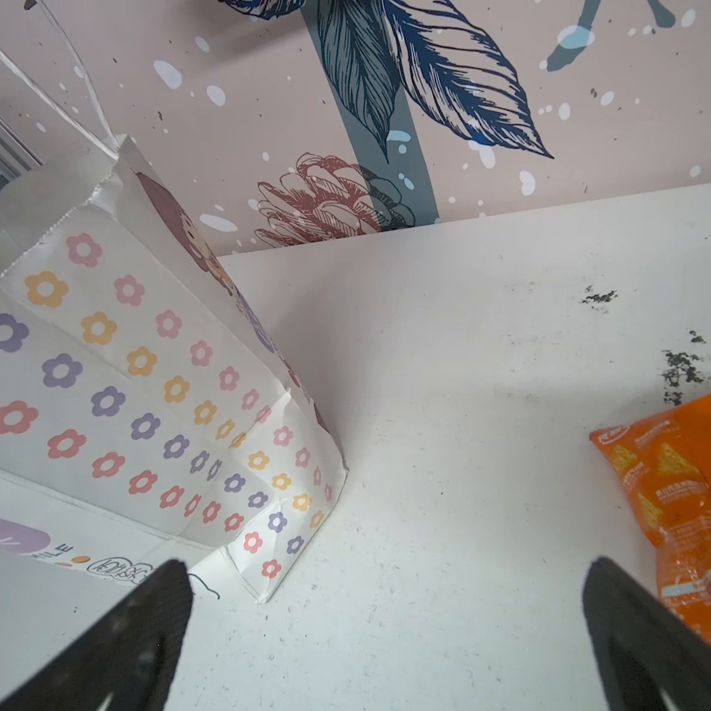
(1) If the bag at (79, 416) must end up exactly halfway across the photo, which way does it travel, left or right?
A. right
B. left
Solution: A
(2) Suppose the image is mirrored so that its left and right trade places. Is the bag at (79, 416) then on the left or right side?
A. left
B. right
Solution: B
